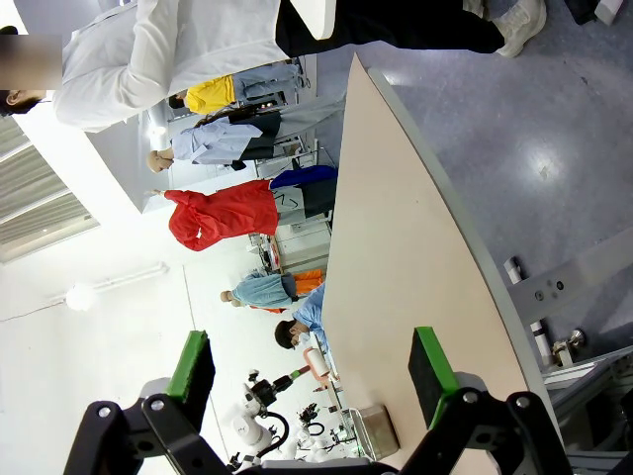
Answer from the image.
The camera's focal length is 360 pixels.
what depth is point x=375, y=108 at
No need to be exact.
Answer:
The z-distance from the camera to point x=375, y=108 is 35 cm.
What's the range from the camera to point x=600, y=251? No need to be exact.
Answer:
Relative to the camera, point x=600, y=251 sits at a depth of 36 cm.
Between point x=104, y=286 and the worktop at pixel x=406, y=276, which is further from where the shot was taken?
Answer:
Comparing the worktop at pixel x=406, y=276 with point x=104, y=286, the object at greater depth is point x=104, y=286.
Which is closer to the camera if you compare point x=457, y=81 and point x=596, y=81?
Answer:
Of point x=457, y=81 and point x=596, y=81, the one in front from the camera's view is point x=596, y=81.
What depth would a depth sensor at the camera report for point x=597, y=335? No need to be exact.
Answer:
The depth of point x=597, y=335 is 89 cm.
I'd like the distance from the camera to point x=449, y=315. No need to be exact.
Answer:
Point x=449, y=315 sits 31 cm from the camera.
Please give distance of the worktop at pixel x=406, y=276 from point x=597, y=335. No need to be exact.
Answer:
The Euclidean distance from the worktop at pixel x=406, y=276 to point x=597, y=335 measures 99 cm.
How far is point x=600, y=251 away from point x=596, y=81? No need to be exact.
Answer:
Point x=600, y=251 and point x=596, y=81 are 71 cm apart.
